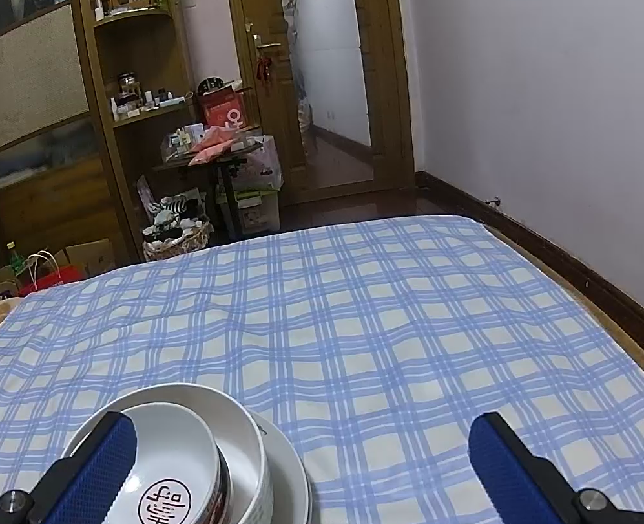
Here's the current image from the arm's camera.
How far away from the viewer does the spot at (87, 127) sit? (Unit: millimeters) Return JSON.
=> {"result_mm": 1376}
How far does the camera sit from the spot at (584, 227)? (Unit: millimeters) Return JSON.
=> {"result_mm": 1139}
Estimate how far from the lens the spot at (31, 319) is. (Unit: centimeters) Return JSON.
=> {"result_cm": 54.6}
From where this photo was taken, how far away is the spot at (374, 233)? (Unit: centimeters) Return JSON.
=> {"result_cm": 64.2}
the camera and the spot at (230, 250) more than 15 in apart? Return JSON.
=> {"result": true}
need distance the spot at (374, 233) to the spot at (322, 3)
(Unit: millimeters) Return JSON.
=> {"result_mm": 1870}
